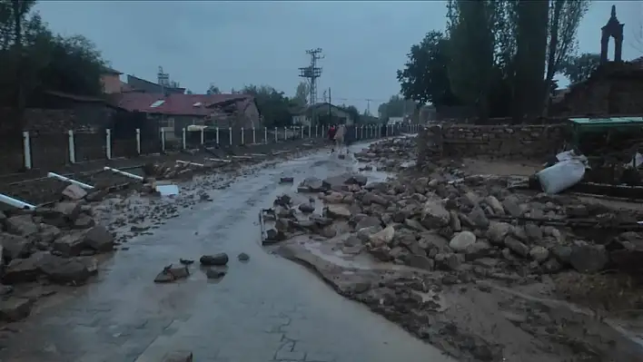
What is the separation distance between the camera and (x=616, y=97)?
20266mm

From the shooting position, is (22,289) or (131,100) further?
(131,100)

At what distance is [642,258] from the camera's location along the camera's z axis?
16.8ft

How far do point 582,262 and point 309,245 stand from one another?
3.57 m

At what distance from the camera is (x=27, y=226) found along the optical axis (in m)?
7.49

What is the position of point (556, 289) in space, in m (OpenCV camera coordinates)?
(2.38, 1.11, 5.20)

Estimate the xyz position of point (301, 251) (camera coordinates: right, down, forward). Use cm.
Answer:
(-28, 98, 712)

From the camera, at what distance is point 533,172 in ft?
42.7

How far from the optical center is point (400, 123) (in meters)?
72.9

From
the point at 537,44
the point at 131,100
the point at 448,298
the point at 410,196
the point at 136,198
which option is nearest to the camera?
the point at 448,298

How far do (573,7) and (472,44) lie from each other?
5.09m

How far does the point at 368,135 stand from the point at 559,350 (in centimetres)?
5102

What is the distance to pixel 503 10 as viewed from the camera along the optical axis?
21.9 metres

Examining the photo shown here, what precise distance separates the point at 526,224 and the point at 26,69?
20.8 meters

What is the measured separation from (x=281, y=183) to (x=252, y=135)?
57.1 ft

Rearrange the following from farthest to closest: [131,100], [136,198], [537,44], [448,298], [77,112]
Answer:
[131,100] → [77,112] → [537,44] → [136,198] → [448,298]

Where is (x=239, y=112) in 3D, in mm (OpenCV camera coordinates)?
(-6856, -5757, 42750)

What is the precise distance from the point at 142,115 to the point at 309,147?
14.9 m

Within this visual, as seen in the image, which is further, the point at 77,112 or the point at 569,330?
the point at 77,112

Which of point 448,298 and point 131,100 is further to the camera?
point 131,100

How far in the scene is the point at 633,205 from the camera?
7809 mm

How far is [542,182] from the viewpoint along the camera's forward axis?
947cm

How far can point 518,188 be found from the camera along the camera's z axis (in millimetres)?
9945
